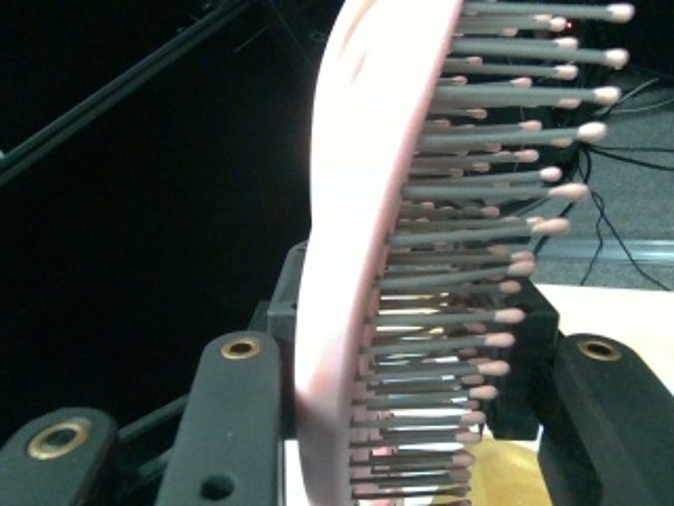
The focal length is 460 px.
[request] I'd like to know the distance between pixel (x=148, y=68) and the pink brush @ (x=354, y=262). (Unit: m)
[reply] distance from pixel (x=148, y=68) to the pink brush @ (x=354, y=262) is roughly 1.123 m
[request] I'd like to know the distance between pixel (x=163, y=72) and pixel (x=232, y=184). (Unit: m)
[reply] distance from pixel (x=163, y=72) to pixel (x=232, y=184) is roughly 0.300 m
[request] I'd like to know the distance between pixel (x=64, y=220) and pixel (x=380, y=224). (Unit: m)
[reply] distance from pixel (x=64, y=220) to pixel (x=380, y=224) is roughly 1.046 m
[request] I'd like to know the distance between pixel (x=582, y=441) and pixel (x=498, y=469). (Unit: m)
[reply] distance from pixel (x=582, y=441) to pixel (x=498, y=469) is roughly 0.195 m
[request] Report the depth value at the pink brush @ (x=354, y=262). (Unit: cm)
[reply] The pink brush @ (x=354, y=262) has a depth from the camera of 6.4 cm.
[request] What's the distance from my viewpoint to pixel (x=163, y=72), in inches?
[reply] Pixel (x=163, y=72) lies at roughly 41.1 in from the camera.
